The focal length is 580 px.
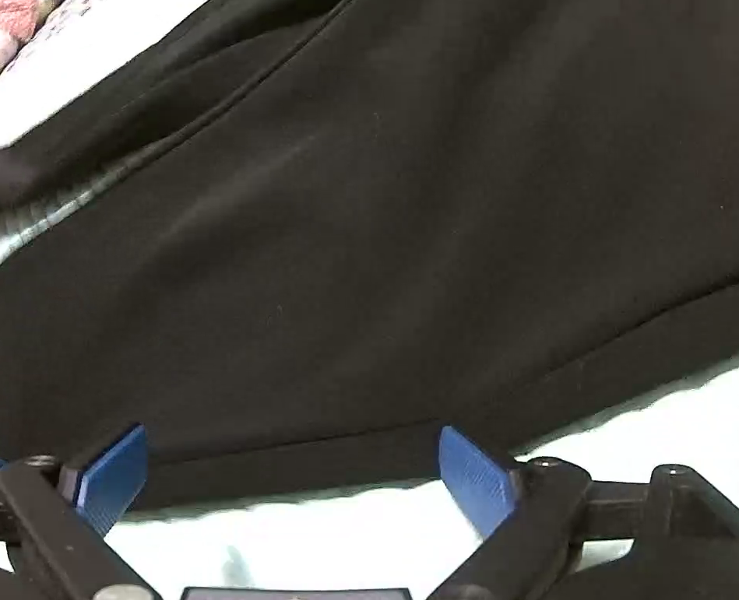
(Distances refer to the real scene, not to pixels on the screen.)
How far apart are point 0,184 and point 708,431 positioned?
521 millimetres

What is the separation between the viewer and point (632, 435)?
14.8cm

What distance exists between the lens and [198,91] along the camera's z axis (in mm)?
368

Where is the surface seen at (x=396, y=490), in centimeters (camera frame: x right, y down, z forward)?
(0.9, 5.7, 17.0)

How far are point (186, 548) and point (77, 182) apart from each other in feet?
1.109

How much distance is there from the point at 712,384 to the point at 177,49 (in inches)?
15.55

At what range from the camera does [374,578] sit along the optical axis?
156mm

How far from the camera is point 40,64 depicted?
0.833m

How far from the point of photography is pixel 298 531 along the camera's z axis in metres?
0.175

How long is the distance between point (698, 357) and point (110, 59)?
26.47 inches

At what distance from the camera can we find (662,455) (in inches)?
5.56

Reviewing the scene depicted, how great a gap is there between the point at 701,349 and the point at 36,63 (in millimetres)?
1085

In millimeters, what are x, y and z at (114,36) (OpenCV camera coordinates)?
(-329, -351, 662)

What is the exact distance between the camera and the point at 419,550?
6.15 inches

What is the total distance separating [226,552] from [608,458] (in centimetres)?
12.5

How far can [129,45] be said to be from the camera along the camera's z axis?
597mm

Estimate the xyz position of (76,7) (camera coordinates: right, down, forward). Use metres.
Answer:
(-0.631, -0.655, 1.054)

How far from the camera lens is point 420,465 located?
0.547ft
